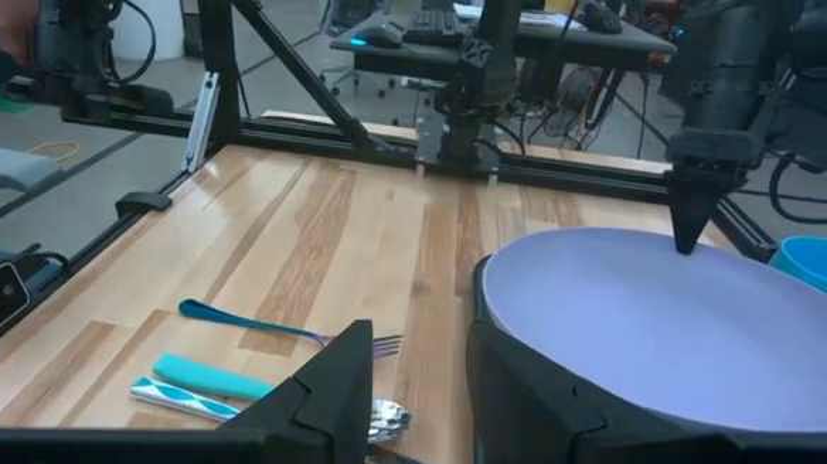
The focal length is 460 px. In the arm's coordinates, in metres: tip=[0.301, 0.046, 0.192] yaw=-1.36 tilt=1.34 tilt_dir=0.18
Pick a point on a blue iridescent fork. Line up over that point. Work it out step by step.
Blue iridescent fork: at (196, 310)
Going straight down, the gripper lands: below the picture
Gap right in the picture ≈ -0.148 m
Gap up in the picture ≈ 0.230 m
Picture right, in the arm's axes = (cos(yaw), sin(yaw)) = (cos(-1.36), sin(-1.36)) = (0.209, -0.978)
Picture up, in the arm's axes = (-sin(yaw), cos(yaw)) = (0.978, 0.209)
Move = gap right × picture right + gap up × picture up = -0.148 × (0.209, -0.978) + 0.230 × (0.978, 0.209) = (0.194, 0.193) m
Goal = tip + move = (0.301, 0.046) + (0.194, 0.193) = (0.495, 0.239) m
Length of the move = √(0.194² + 0.193²) = 0.274 m
Already lined up (within 0.02 m)? 0.274 ≥ 0.02, so no
